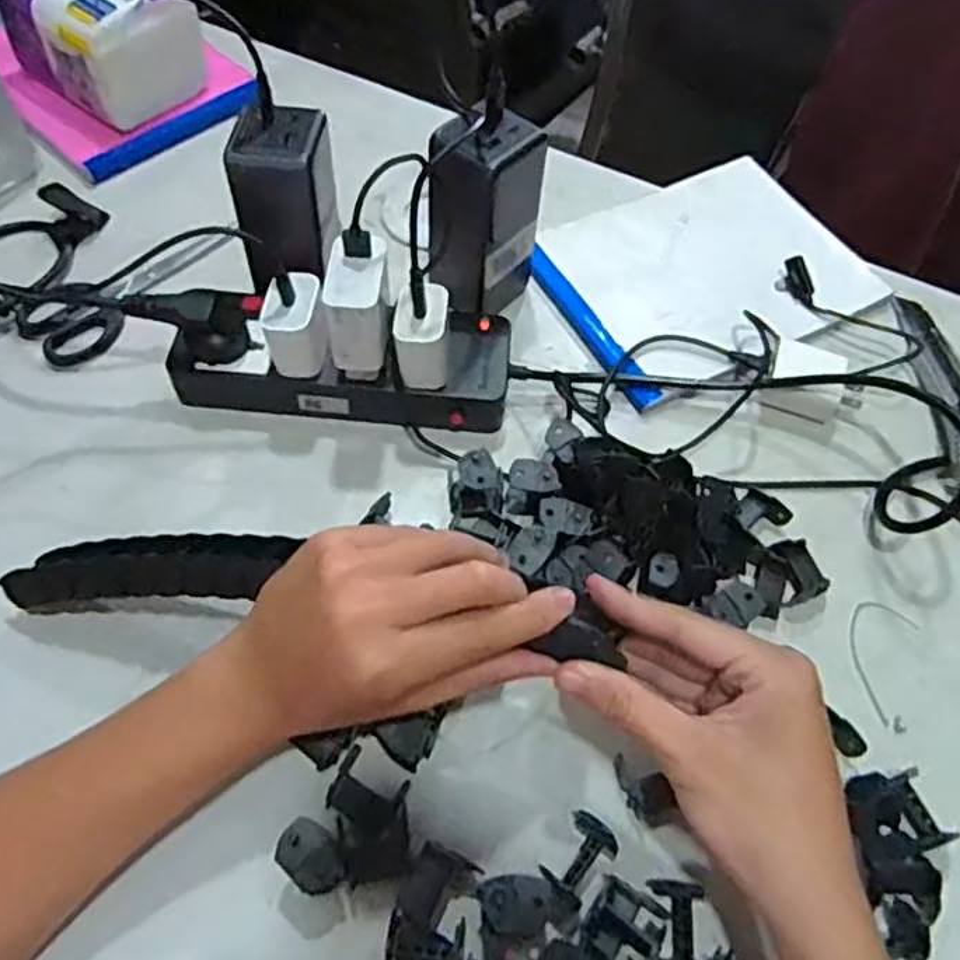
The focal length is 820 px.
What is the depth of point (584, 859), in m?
0.347
